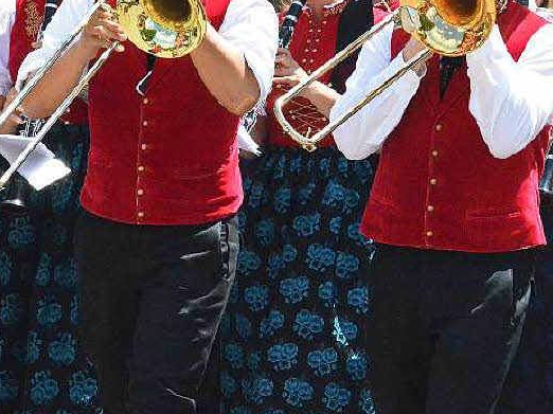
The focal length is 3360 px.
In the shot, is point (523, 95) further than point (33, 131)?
No

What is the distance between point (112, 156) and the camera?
8.83 meters

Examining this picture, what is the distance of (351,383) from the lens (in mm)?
10360

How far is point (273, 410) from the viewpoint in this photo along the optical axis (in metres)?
10.4

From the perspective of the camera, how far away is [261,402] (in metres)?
10.4

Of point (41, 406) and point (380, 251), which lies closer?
point (380, 251)

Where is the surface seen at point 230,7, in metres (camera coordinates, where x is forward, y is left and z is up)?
(8.90, 0.12, 0.53)

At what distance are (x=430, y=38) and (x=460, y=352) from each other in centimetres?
83

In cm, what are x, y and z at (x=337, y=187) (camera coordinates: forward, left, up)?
(1051, -19, 6)

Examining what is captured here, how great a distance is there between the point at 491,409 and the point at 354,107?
2.65 feet

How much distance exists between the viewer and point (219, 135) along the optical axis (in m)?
8.87

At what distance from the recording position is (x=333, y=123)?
834 cm

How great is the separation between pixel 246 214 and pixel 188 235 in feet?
6.72

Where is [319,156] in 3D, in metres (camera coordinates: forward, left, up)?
(10.62, -0.14, 0.16)

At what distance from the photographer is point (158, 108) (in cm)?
873

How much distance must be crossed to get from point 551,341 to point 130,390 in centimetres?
184

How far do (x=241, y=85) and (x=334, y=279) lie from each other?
2005 mm

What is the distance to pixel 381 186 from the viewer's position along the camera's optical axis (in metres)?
8.43

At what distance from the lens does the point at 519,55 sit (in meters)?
8.26

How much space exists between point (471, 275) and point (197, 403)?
2743mm

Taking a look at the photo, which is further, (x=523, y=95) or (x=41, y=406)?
(x=41, y=406)
